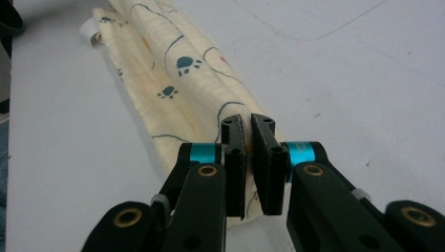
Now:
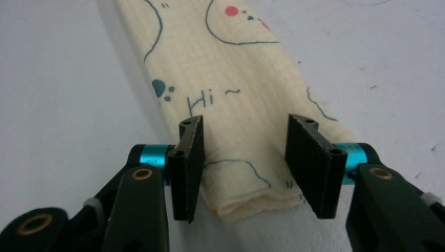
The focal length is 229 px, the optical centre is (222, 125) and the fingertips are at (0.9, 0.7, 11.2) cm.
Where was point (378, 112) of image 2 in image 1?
[321, 138]
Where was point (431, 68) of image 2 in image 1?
[369, 89]
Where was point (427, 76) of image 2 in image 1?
[365, 97]
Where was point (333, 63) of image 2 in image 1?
[284, 99]
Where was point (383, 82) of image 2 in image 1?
[326, 109]
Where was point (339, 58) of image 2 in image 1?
[289, 93]
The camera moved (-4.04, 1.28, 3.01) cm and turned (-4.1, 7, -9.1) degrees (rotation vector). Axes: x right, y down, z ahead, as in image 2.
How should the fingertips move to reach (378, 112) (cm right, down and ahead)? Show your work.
Match in image 1: (321, 138)
Lens distortion: small
Corrected for the turn = (321, 138) rotated by (4.1, -7, 9.1) degrees = (287, 134)
Shift in x = 287 - 378 = -91 px
Pixels from centre = 287 - 222 = 65 px
Depth = (focal length × move right - pixels from centre × move ahead) / shift = (229 × (-4.04) - 65 × 3.01) / (-91) = (-925.16 - 195.65) / (-91) = -1120.81 / (-91) = 12.3 cm
Right of the camera = (x - centre x) × depth / focal length = (378 - 222) × 12.3 / 229 = 8.4 cm
Down from the camera = (y - centre y) × depth / focal length = (112 - 125) × 12.3 / 229 = -0.7 cm
From the fingertips = (right, down, depth) - fingertips = (8.4, -0.7, 12.3) - (0.9, 0.7, 11.2) = (7.5, -1.4, 1.1) cm
Between the fingers? no
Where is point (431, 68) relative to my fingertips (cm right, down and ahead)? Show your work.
Match in image 1: (369, 89)
Lens distortion: small
Corrected for the turn = (369, 89) rotated by (4.1, -7, 9.1) degrees = (338, 95)
Shift in x = 338 - 431 = -93 px
Pixels from centre = 338 - 222 = 116 px
Depth = (focal length × move right - pixels from centre × move ahead) / shift = (229 × (-4.04) - 116 × 3.01) / (-93) = (-925.16 - 349.16) / (-93) = -1274.32 / (-93) = 13.7 cm
Right of the camera ≈ 12.7 cm
Down from the camera ≈ -3.4 cm
From the fingertips = (right, down, depth) - fingertips = (12.7, -3.4, 13.7) - (0.9, 0.7, 11.2) = (11.8, -4.1, 2.5) cm
Between the fingers? no
